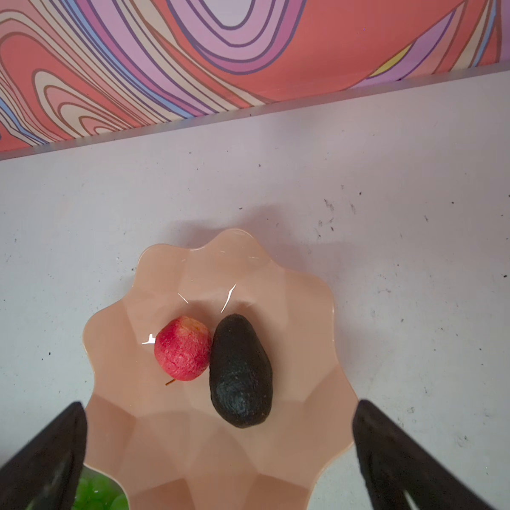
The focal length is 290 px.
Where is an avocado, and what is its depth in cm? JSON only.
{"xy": [241, 388], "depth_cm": 24.0}
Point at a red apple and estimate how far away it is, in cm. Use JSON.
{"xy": [182, 341], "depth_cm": 26.9}
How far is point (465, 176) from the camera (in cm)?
31.9
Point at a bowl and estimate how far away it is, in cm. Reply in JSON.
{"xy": [182, 461], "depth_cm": 26.8}
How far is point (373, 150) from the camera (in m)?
0.358
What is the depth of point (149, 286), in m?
0.312
